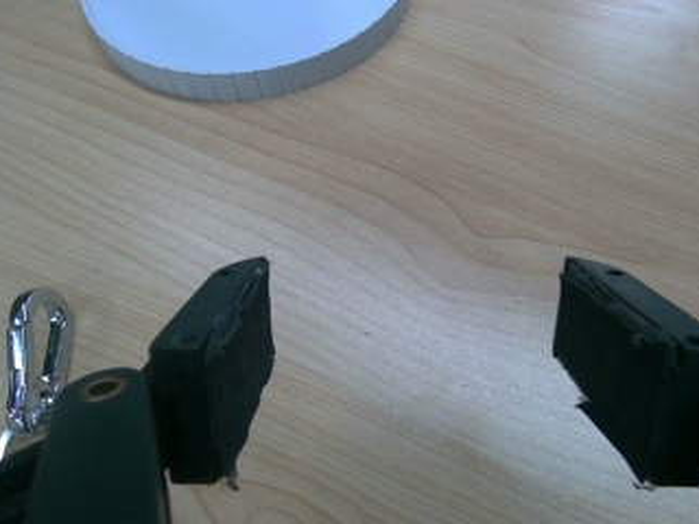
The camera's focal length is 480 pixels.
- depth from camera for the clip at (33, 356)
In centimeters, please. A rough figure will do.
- Roughly 15 cm.
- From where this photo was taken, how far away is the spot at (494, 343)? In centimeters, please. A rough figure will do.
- The depth is 16 cm.
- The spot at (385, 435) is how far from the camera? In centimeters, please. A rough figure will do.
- Looks like 15 cm.
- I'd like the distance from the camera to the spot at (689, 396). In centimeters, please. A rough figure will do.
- 6 cm.
